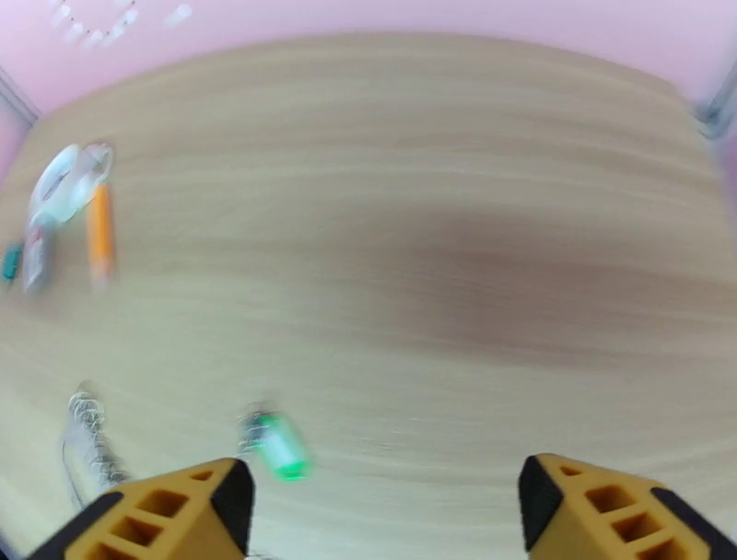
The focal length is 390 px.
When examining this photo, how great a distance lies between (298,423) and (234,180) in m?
0.20

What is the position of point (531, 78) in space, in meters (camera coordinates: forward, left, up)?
(0.304, -0.141, 0.200)

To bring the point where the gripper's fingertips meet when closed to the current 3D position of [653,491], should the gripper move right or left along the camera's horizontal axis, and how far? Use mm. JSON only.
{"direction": "right", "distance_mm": 58}

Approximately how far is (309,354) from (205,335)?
81 millimetres

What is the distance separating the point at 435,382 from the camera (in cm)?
22.8

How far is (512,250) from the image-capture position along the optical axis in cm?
25.0

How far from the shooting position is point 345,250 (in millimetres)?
263

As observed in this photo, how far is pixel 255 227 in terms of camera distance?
0.915 feet

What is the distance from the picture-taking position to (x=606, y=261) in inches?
9.42

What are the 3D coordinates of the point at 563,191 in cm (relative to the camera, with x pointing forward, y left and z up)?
(26.1, -13.6, 7.4)

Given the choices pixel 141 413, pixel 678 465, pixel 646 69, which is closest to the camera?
pixel 678 465

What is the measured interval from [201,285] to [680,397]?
0.36m

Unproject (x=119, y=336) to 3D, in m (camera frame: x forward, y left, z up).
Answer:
(0.265, 0.222, -0.039)

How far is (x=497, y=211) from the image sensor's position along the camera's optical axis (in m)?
0.26

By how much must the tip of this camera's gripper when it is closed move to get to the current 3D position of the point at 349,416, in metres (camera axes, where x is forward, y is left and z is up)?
(0.137, 0.022, -0.028)

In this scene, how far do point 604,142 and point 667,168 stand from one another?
69 mm

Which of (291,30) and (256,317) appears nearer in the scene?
(256,317)

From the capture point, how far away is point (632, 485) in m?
0.06

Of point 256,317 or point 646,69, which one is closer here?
point 256,317

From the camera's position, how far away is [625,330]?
0.22 meters

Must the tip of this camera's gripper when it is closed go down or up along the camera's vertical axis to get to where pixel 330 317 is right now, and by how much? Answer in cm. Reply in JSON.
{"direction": "up", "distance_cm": 3.2}

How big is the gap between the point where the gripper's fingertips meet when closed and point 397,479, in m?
0.14

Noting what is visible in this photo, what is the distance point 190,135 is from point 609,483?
0.41m

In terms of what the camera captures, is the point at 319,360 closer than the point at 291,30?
Yes

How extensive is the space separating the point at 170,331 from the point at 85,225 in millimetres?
199

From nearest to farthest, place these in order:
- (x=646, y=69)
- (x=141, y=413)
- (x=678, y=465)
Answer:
(x=678, y=465) → (x=141, y=413) → (x=646, y=69)

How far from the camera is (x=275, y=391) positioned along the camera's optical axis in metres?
0.24
